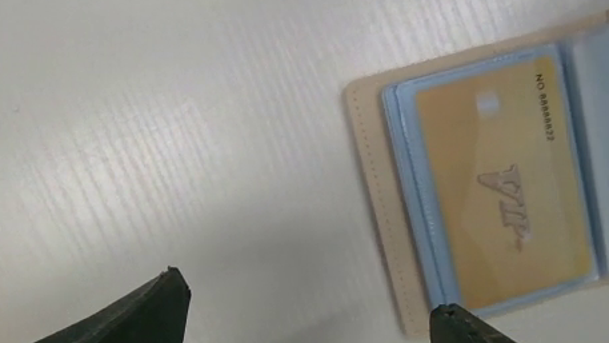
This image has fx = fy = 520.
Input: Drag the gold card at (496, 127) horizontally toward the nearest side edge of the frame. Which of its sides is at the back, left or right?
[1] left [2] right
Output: 1
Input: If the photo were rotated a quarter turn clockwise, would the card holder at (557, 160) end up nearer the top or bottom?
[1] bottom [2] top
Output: 1
